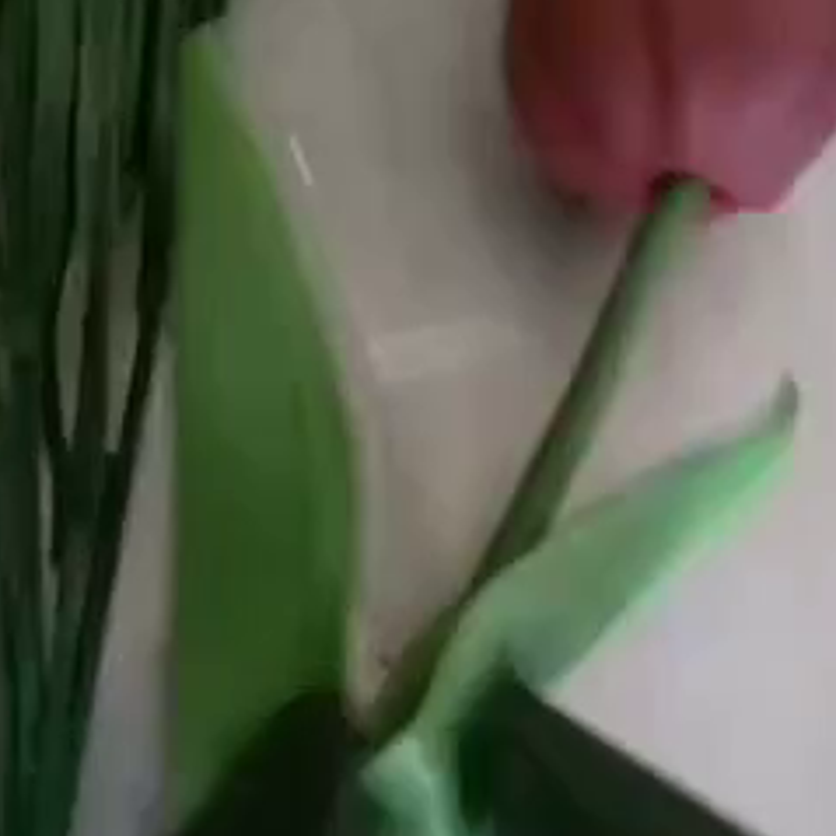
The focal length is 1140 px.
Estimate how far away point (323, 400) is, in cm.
11.0
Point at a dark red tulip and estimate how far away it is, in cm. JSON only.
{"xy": [683, 33], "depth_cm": 10.3}
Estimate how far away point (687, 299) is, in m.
0.12
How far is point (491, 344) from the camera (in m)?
0.12
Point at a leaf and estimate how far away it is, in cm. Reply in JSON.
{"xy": [264, 438], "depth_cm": 11.0}
